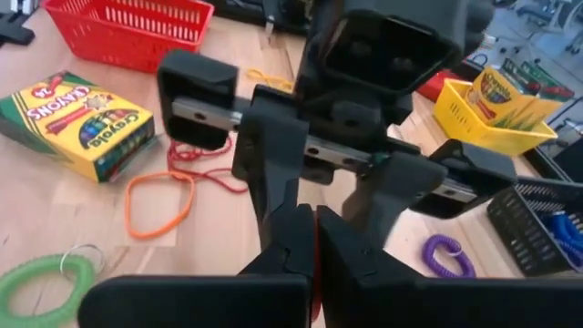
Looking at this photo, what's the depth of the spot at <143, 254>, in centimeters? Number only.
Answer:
21.6
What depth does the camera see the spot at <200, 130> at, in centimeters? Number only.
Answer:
17.2
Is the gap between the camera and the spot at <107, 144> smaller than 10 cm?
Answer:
no
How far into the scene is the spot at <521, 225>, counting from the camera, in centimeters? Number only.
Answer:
31.0
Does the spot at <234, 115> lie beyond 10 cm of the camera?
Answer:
yes
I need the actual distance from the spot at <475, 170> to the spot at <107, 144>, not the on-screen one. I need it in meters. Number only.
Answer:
0.256
